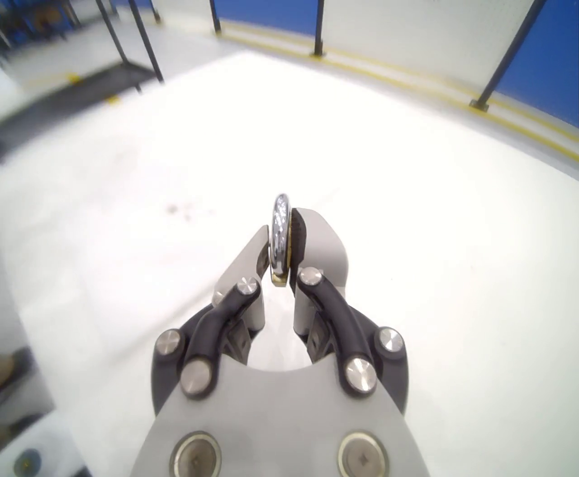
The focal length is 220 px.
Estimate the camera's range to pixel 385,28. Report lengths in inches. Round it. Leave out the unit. 63
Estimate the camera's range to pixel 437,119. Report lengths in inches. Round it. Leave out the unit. 14
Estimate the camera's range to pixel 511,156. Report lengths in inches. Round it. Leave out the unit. 12
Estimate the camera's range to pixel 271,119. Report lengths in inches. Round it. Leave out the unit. 14
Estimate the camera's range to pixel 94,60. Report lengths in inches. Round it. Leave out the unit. 84
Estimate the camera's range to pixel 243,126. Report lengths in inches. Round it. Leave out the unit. 14
